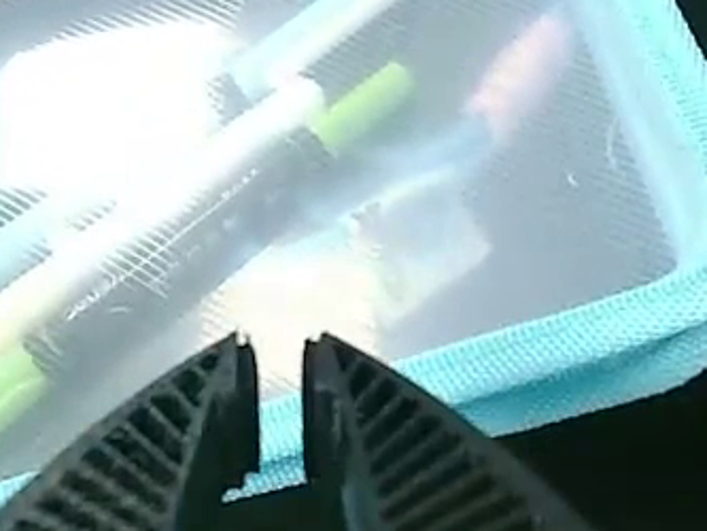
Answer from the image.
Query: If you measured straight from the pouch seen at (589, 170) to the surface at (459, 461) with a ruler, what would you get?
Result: 126 mm.
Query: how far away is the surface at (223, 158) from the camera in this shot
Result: 232 mm.
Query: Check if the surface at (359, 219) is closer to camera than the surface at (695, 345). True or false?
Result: False.
